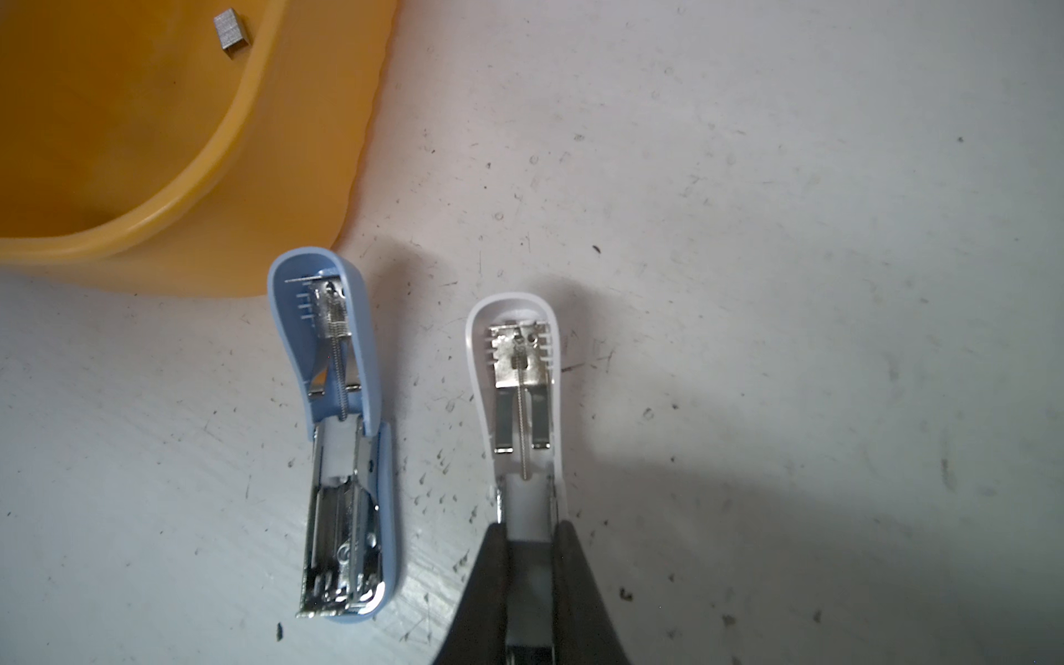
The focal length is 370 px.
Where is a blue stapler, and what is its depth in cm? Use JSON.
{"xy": [319, 298], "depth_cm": 12.7}
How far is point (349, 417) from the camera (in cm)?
12.6
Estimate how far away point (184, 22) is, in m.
0.21
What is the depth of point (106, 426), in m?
0.15
